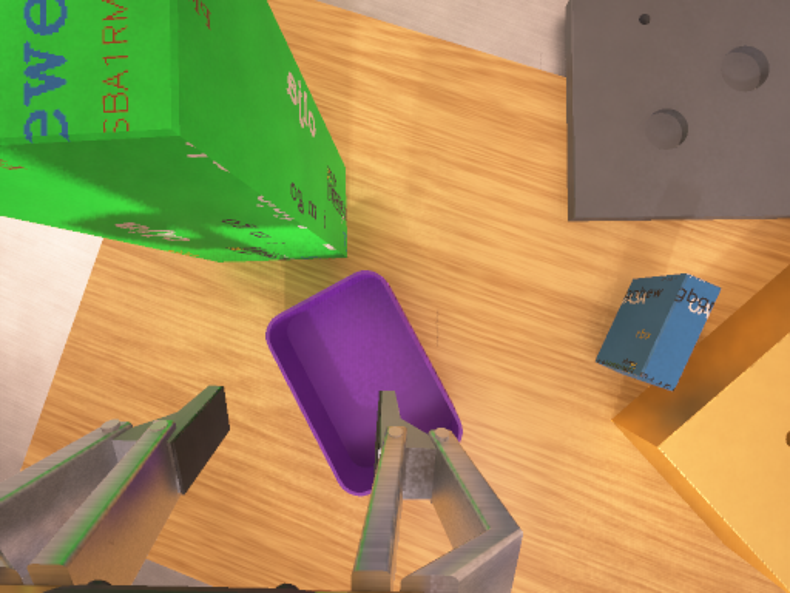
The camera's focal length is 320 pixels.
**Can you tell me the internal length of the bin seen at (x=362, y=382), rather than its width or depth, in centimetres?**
10 cm.

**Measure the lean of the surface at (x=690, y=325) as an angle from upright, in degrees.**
90°.

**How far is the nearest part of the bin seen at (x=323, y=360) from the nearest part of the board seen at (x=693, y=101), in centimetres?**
11 cm.

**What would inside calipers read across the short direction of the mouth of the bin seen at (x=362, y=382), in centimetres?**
7 cm.

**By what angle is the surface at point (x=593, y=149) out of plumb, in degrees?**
90°.

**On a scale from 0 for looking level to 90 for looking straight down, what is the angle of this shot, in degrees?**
87°.

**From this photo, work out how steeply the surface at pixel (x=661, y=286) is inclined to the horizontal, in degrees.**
90°.

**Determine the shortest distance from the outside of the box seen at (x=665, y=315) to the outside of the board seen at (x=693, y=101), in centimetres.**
4 cm.

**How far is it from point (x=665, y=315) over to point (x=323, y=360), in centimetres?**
19 cm.

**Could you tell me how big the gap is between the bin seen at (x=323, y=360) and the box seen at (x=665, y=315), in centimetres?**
9 cm.

